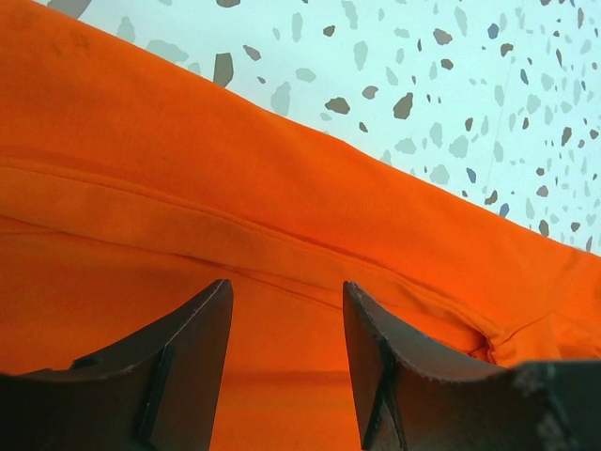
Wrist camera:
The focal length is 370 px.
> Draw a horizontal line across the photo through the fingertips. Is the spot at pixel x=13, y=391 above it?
No.
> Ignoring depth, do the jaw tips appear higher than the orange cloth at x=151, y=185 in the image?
No.
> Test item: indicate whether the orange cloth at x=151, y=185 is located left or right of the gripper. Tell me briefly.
Hmm, left.
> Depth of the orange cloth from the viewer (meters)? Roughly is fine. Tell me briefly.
Around 0.18 m.
